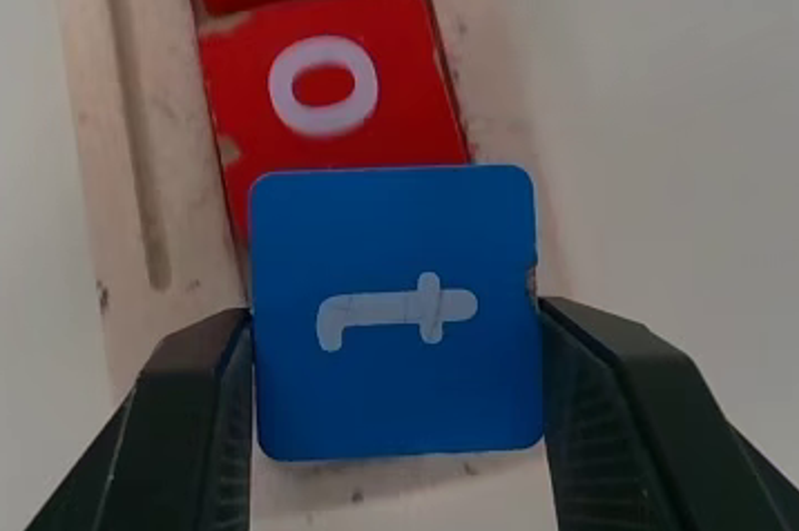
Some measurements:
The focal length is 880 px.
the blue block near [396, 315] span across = 3.0 centimeters
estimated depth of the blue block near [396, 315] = 9.4 centimeters
